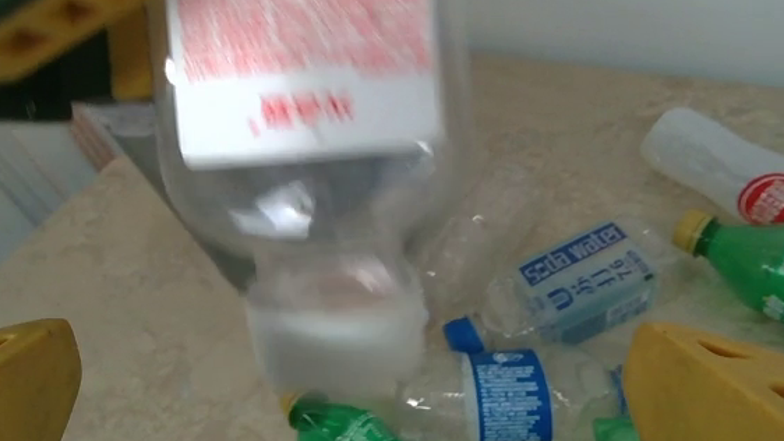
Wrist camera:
**Pushing a blind up over this picture from the bottom, which disappears first: the white-labelled bottle near column 742, row 176 or the crushed green bottle near column 755, row 257?
[a] the crushed green bottle [b] the white-labelled bottle**
a

**If the image is read out row by row starting from the top, is the white-labelled bottle near column 742, row 176 reached after the crushed green bottle near column 755, row 257?
[a] yes [b] no**
b

